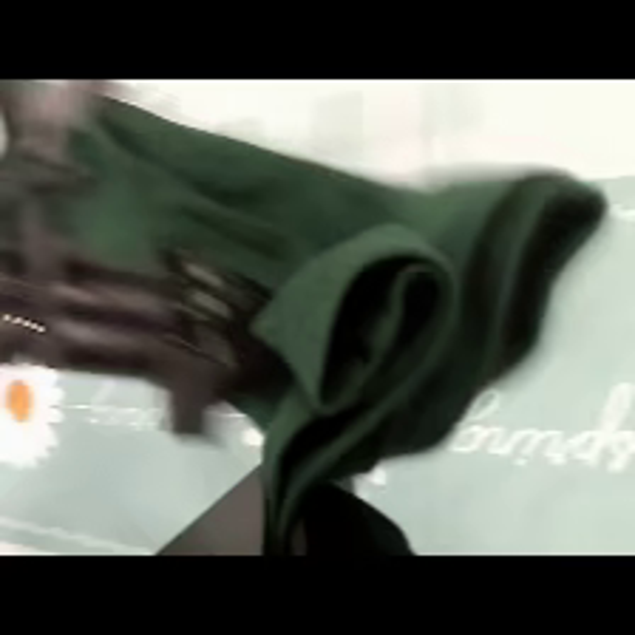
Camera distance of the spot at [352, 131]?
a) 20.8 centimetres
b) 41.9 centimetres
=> b)
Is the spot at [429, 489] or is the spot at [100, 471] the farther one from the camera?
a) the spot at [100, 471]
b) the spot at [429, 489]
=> a)
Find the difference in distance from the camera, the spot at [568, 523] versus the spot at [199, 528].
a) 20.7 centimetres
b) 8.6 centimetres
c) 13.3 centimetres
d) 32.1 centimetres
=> a)
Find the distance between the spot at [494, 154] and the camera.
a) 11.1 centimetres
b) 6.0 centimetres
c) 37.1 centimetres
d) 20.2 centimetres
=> c)
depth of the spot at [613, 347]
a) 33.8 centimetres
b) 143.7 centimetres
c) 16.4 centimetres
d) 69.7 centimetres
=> a)
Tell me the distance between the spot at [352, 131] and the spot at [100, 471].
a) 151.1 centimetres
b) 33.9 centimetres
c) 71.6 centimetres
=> b)
